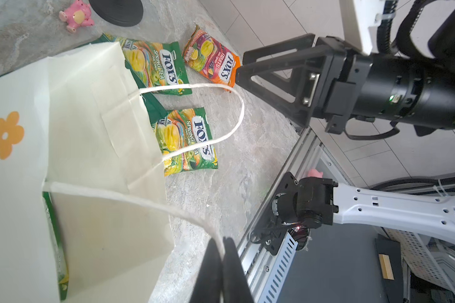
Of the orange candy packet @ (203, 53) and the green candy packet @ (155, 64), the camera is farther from the orange candy packet.
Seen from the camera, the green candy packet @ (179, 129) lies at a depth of 43.1 cm.
